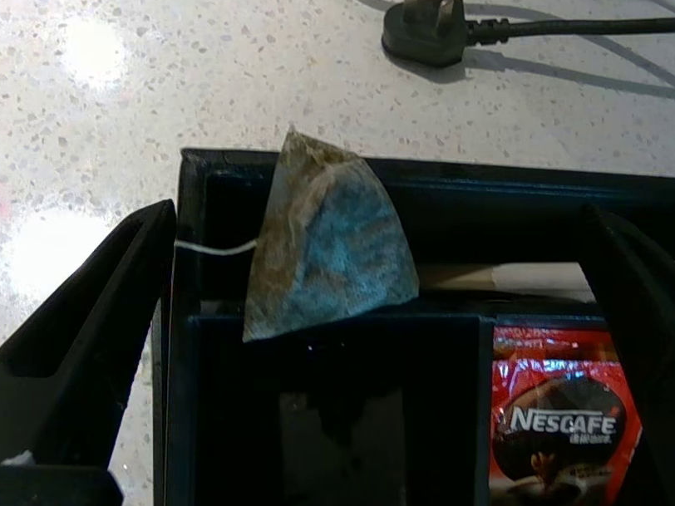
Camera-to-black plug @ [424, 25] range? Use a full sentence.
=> In this image, the depth of the black plug @ [424, 25] is roughly 0.250 metres.
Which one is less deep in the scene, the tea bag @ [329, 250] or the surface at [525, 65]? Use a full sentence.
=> Of the tea bag @ [329, 250] and the surface at [525, 65], the camera is closer to the tea bag @ [329, 250].
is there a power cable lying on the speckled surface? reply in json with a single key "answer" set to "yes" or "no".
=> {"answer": "yes"}
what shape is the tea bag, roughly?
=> roughly triangular, like a pyramid
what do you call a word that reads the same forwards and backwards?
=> it's called a palindrome.
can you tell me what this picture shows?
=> a damp-looking tea bag sits over a black compartmented box holding red nescafe sachets, on a pale speckled surface with a black plug nearby.
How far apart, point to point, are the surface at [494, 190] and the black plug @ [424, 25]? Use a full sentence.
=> The real-world distance between the surface at [494, 190] and the black plug @ [424, 25] is approximately 0.138 metres.
